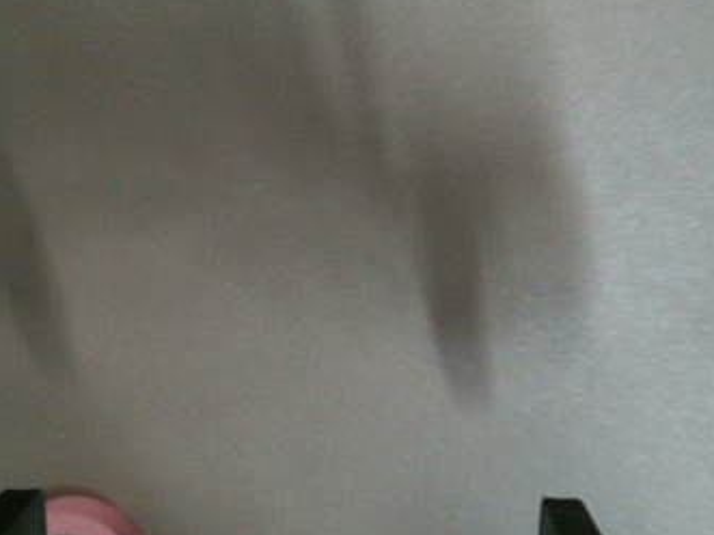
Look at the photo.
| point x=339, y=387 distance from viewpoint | 19 centimeters. |
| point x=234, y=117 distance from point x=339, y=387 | 6 centimeters. |
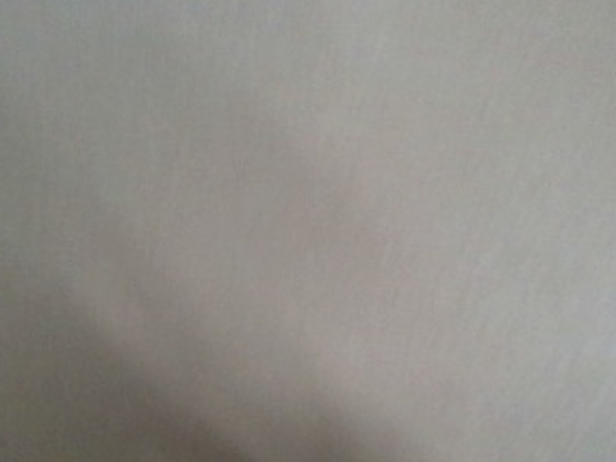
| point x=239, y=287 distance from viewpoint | 15 centimeters. |
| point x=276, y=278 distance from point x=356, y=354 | 2 centimeters. |
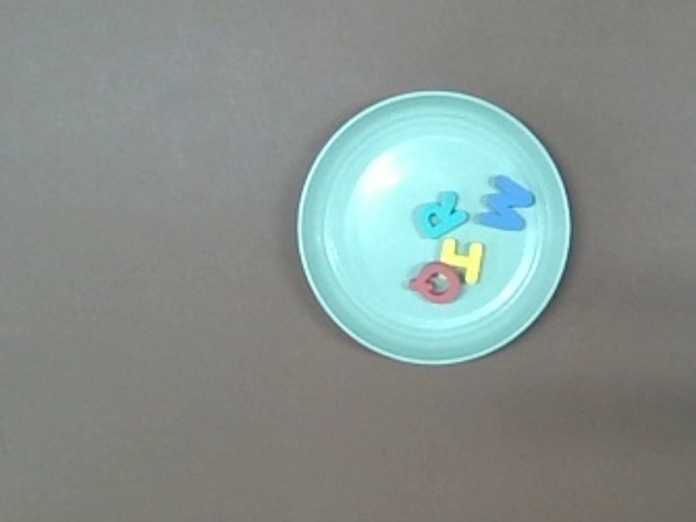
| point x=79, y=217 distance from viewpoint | 64 centimeters. |
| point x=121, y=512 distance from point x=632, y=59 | 53 centimeters. |
